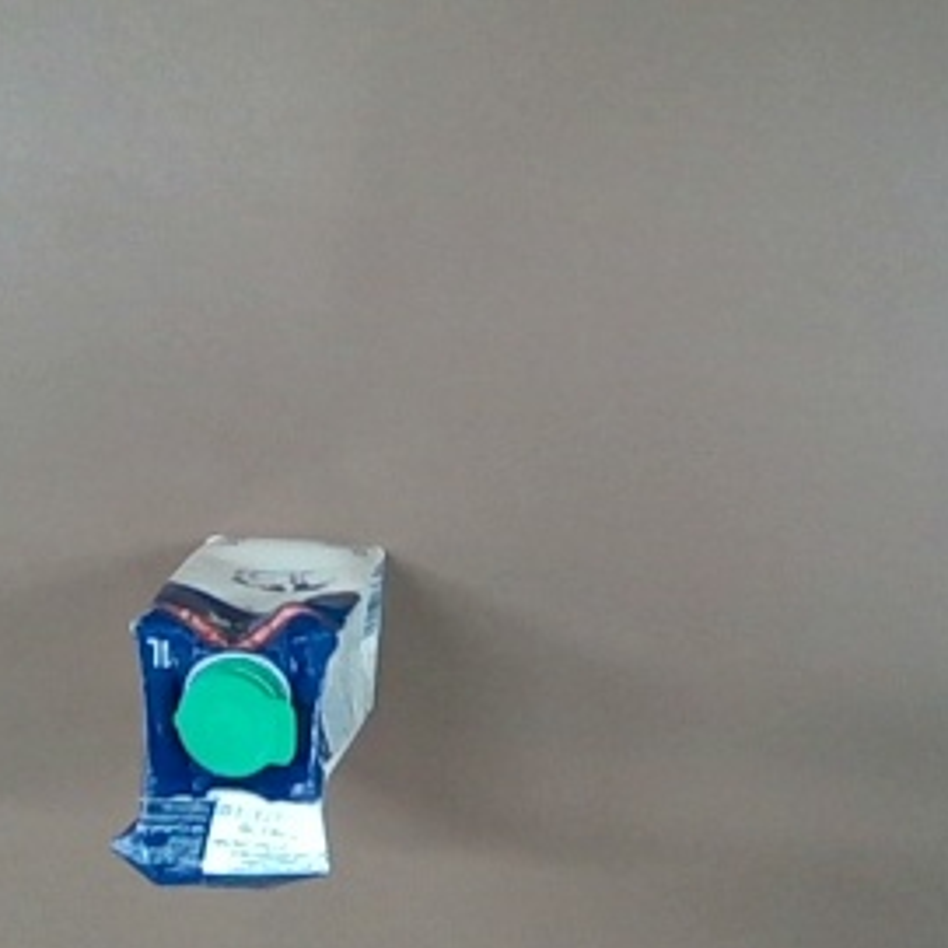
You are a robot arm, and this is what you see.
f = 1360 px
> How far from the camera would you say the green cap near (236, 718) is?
40.9 centimeters.
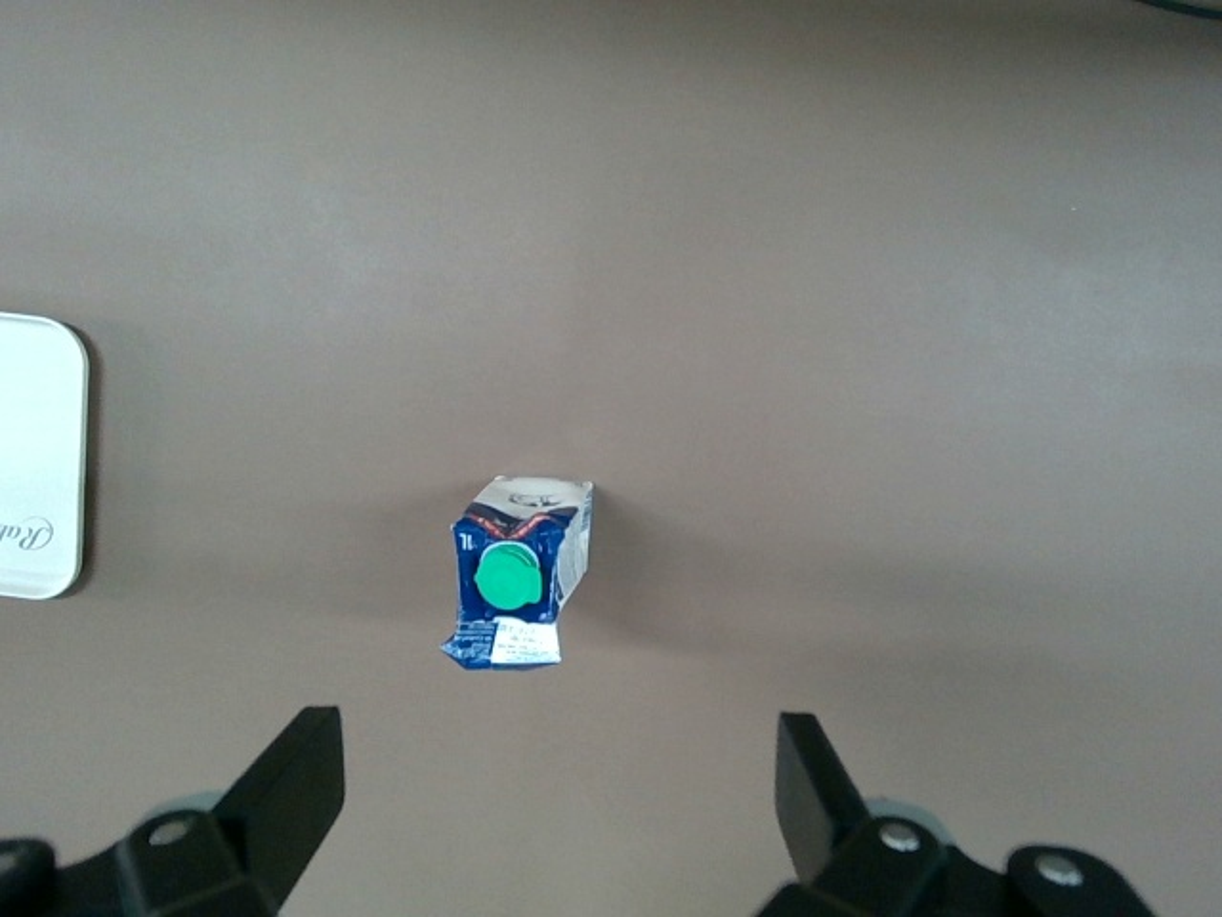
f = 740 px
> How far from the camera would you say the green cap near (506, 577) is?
40.6 centimeters.
